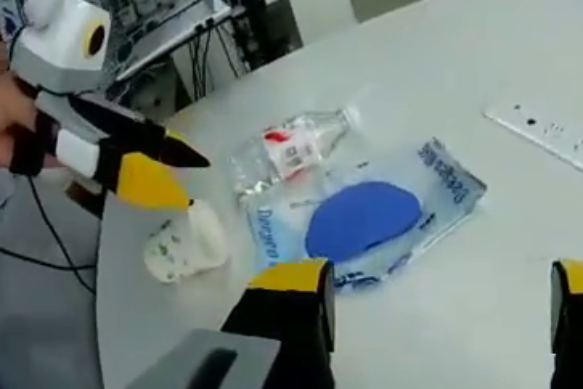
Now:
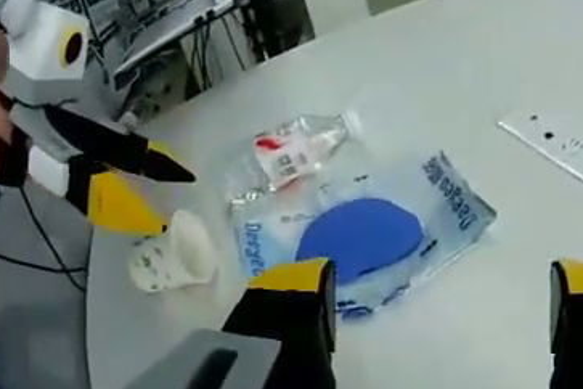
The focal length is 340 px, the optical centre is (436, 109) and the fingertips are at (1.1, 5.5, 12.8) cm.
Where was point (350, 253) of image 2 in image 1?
[357, 230]
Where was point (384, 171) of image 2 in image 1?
[383, 158]
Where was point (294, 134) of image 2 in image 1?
[299, 128]
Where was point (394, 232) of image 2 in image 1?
[395, 210]
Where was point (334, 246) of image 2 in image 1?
[342, 226]
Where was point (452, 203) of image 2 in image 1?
[446, 181]
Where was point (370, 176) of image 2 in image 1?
[370, 162]
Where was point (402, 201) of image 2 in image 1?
[401, 182]
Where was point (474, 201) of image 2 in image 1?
[466, 178]
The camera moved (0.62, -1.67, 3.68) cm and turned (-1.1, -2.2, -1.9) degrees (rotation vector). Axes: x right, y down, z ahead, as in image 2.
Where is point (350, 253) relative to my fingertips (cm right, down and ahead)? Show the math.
In image 1: (357, 230)
Lens distortion: too large to triangulate
Depth by eye: about 25.0 cm
Right of the camera: about -6.9 cm
Down from the camera: about 11.6 cm
Offset = (right, down, depth) - fingertips = (-6.9, 11.6, 25.0) - (1.1, 5.5, 12.8) = (-8.0, 6.1, 12.2) cm
Between the fingers? no
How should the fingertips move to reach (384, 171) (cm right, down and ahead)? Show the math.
In image 1: (383, 158)
Lens distortion: small
Without the rotation = (383, 158) rotated by (1.1, 2.2, 1.9) degrees = (395, 150)
Disparity in y = 150 - 171 = -21 px
Pixels from centre = 150 - 109 = 41 px
Depth = (focal length * move down - pixels from centre * move ahead) / disparity = (340 * (-1.67) - 41 * 3.68) / (-21) = (-567.8 - 150.88) / (-21) = -718.68 / (-21) = 34.2 cm
Right of the camera: about -5.3 cm
Down from the camera: about 6.4 cm
Offset = (right, down, depth) - fingertips = (-5.3, 6.4, 34.2) - (1.1, 5.5, 12.8) = (-6.4, 0.9, 21.4) cm
Between the fingers? no
